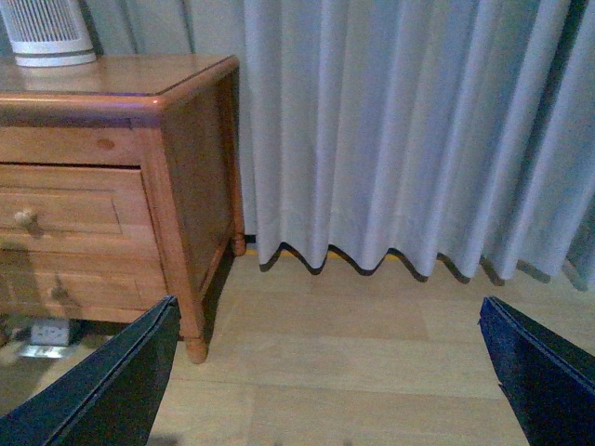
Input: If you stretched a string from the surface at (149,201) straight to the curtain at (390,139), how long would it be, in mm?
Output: 495 millimeters.
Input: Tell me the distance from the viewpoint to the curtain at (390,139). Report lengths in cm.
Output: 76.6 centimeters.
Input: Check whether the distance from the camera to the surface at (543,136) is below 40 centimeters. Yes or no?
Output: No.
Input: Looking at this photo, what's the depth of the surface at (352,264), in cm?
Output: 98.9 centimeters.
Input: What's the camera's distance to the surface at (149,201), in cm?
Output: 50.8 centimeters.
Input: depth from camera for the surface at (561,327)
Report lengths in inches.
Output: 32.5 inches.
